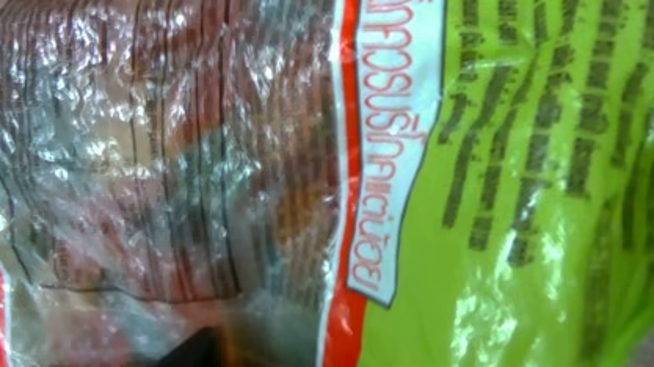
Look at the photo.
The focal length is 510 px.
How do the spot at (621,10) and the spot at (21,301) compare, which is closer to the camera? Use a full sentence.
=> Of the spot at (621,10) and the spot at (21,301), nearest the camera position is the spot at (621,10).
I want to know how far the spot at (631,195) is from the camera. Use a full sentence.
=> From where the picture was taken, the spot at (631,195) is about 6.5 cm away.
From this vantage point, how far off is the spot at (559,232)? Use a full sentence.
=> The image puts the spot at (559,232) at a depth of 6.1 cm.
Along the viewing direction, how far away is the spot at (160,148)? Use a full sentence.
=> Relative to the camera, the spot at (160,148) sits at a depth of 8.6 cm.
